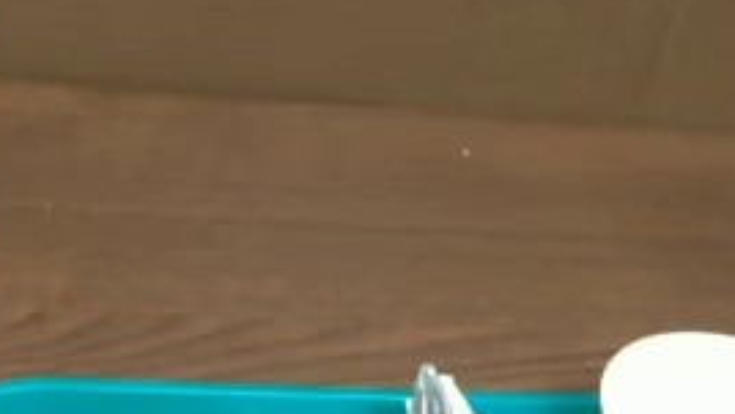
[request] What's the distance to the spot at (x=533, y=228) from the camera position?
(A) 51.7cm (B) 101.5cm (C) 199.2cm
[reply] (A)
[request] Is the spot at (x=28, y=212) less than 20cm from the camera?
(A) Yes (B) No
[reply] (B)
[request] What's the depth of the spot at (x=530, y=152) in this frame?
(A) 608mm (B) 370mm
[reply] (A)
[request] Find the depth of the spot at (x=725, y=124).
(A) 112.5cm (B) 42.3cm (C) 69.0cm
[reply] (C)
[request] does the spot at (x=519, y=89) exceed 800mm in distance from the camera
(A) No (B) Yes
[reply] (A)
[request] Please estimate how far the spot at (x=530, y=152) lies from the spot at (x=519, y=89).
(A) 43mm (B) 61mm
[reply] (B)
